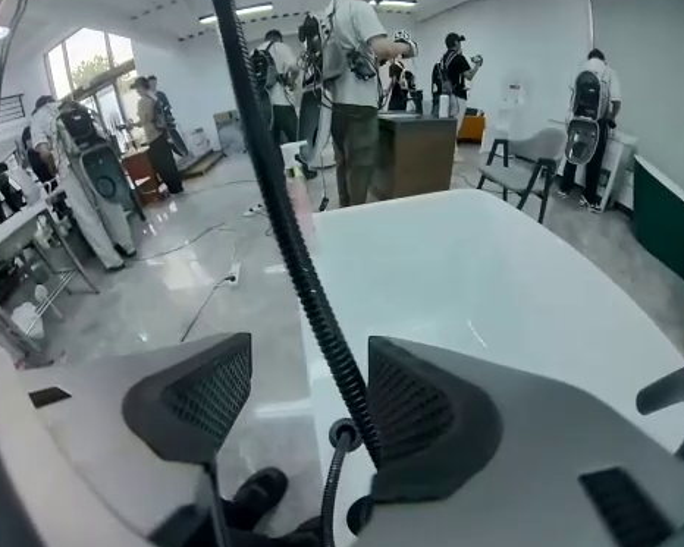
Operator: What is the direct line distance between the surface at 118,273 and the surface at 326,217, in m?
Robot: 1.92 m
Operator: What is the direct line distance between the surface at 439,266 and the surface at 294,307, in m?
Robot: 0.76 m
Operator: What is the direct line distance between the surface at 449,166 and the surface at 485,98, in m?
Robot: 3.24 m
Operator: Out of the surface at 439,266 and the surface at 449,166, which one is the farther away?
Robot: the surface at 449,166
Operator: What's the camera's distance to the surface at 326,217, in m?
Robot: 0.69 m
